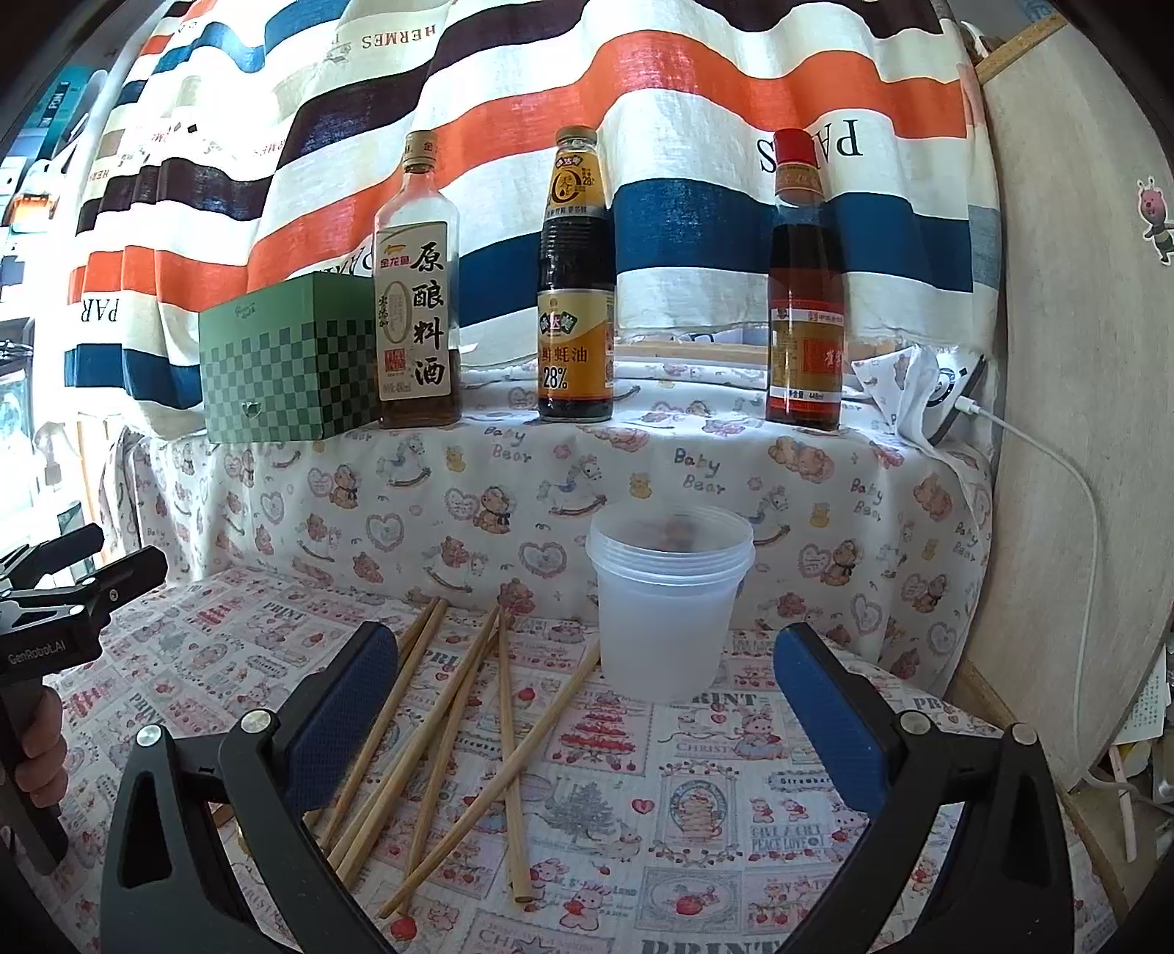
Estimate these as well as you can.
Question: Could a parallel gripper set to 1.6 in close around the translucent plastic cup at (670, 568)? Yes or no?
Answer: No

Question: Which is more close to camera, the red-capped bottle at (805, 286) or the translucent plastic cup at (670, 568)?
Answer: The translucent plastic cup

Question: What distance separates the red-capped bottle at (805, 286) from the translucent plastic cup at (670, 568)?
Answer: 24.2 cm

